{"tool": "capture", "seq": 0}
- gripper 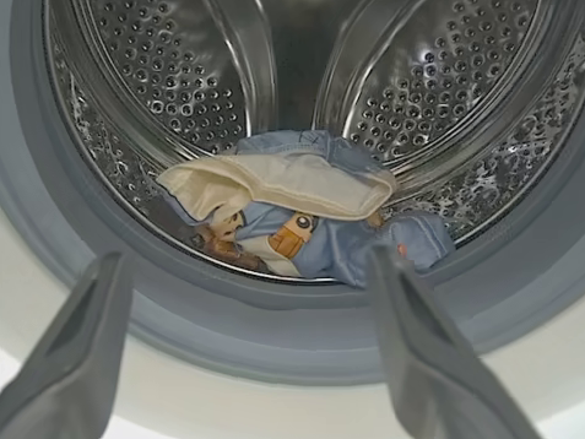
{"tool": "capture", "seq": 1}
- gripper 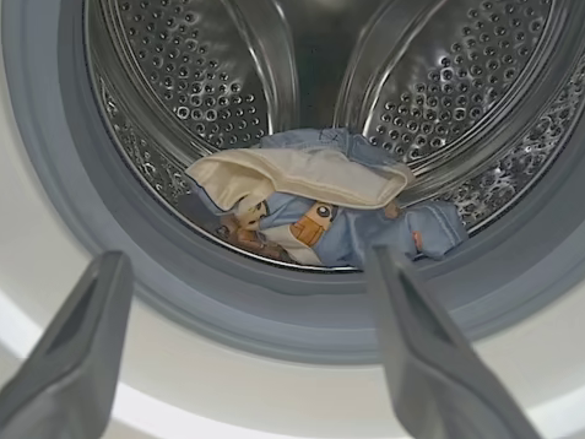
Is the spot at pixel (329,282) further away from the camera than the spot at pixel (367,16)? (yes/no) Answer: no
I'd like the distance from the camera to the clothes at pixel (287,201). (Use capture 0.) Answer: ~32.5 cm
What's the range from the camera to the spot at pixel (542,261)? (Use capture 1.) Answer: ~29.4 cm
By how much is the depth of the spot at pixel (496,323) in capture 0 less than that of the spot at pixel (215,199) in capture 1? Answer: 5.8 cm
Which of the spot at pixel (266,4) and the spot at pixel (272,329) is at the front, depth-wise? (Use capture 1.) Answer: the spot at pixel (272,329)
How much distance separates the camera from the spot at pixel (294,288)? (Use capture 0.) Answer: ~34.0 cm
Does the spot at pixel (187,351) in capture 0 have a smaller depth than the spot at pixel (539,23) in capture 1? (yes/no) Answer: yes
